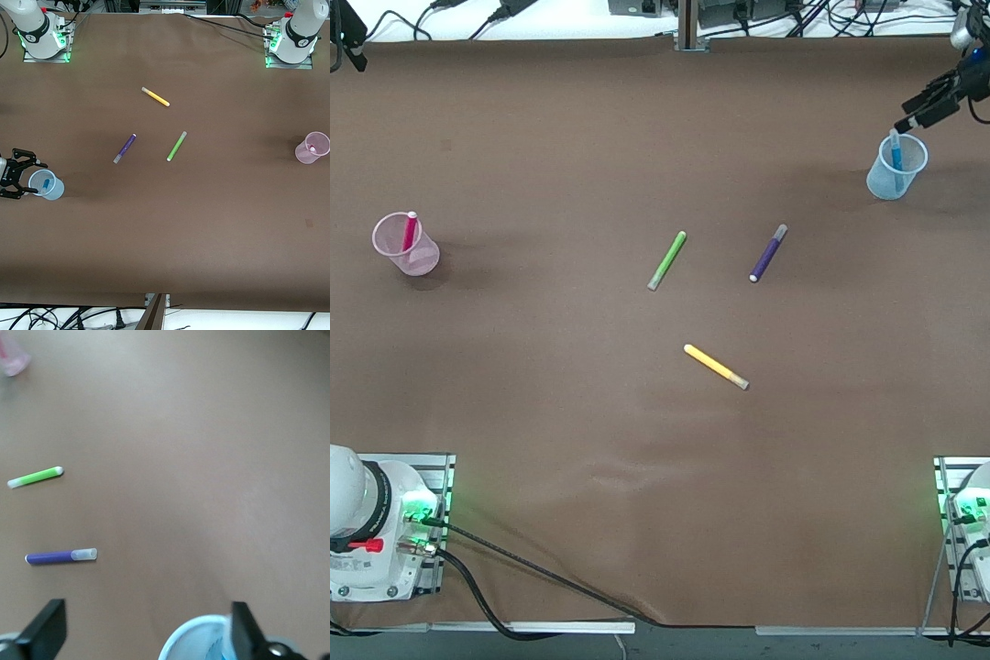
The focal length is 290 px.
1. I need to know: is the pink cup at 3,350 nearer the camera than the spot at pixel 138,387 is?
No.
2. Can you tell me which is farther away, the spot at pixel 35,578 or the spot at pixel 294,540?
The spot at pixel 35,578.
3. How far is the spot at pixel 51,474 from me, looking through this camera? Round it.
54 cm.
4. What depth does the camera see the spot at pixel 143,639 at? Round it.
32 cm.
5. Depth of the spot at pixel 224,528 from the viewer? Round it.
34 cm.
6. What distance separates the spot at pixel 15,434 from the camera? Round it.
67 cm.
